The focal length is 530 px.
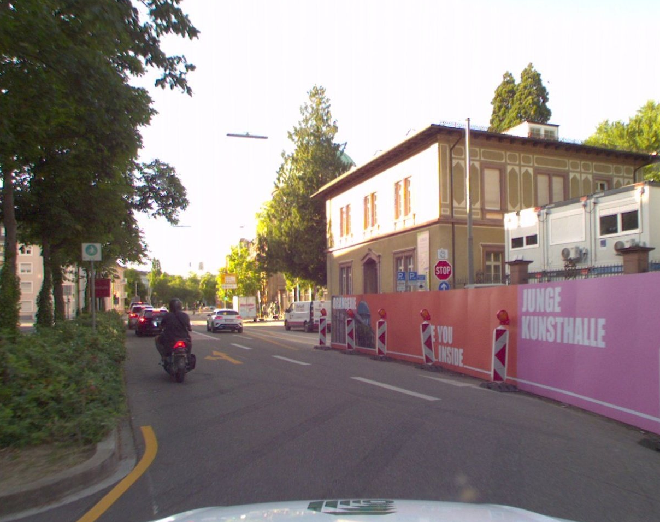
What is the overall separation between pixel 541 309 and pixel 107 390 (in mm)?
7022

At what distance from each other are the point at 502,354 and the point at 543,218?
554 inches

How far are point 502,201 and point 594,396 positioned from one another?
73.6 ft

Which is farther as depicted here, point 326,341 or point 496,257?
point 496,257

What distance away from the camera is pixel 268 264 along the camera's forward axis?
4220 cm

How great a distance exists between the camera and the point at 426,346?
529 inches

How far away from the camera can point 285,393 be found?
8907 mm

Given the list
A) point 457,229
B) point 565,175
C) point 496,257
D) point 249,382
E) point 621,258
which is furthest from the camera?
point 496,257

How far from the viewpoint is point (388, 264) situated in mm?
32303

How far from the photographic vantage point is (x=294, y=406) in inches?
302

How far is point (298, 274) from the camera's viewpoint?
4377 centimetres

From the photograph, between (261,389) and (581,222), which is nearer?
(261,389)

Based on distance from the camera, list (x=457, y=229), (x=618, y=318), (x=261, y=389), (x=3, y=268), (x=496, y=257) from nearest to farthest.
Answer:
1. (x=618, y=318)
2. (x=261, y=389)
3. (x=3, y=268)
4. (x=457, y=229)
5. (x=496, y=257)

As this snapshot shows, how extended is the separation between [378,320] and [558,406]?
8.22 metres

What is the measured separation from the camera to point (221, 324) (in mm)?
31395

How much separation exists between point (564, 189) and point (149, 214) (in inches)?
866

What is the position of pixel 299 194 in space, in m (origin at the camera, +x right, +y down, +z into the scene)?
(-2.47, -5.24, 43.63)

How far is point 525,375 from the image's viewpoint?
31.3 ft

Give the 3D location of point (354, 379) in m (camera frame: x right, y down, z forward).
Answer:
(0.50, 2.39, 10.65)

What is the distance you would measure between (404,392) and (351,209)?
1152 inches

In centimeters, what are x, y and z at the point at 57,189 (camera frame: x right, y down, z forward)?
(-898, -227, 1787)

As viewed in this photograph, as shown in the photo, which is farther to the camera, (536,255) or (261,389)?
(536,255)

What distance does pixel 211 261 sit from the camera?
59.2 meters
